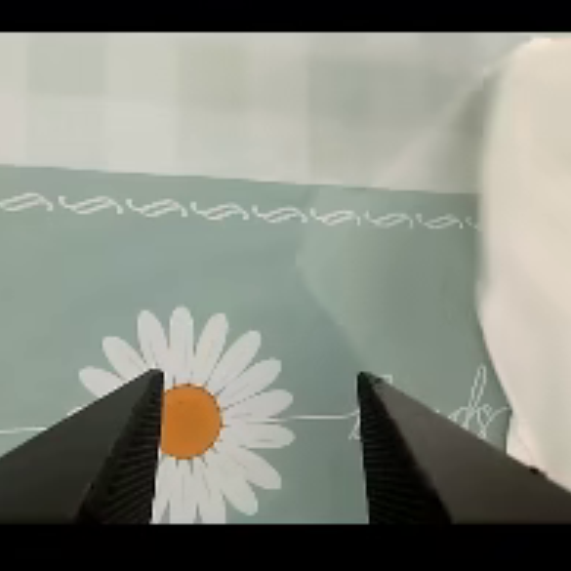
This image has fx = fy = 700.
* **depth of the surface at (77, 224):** 362 mm
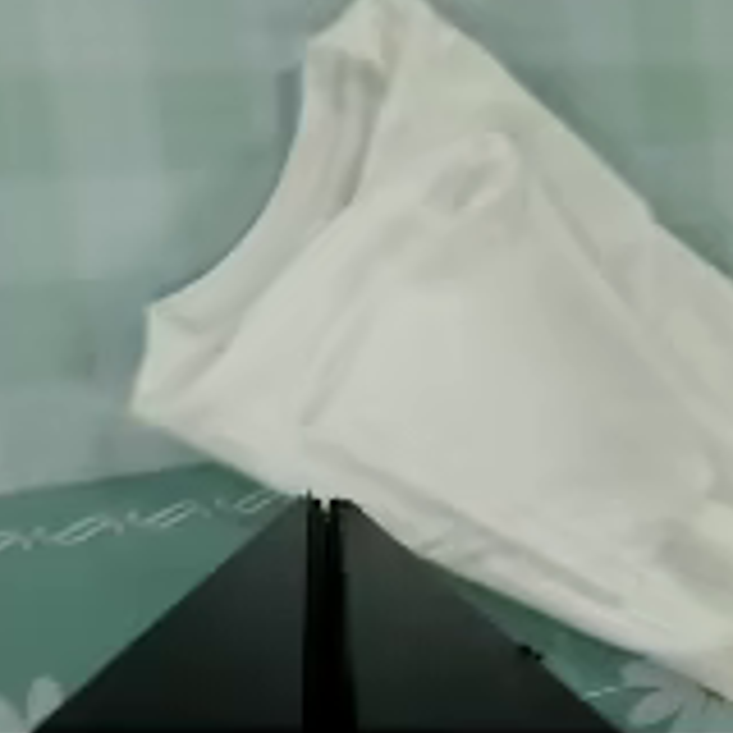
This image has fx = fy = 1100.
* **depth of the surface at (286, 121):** 445 mm
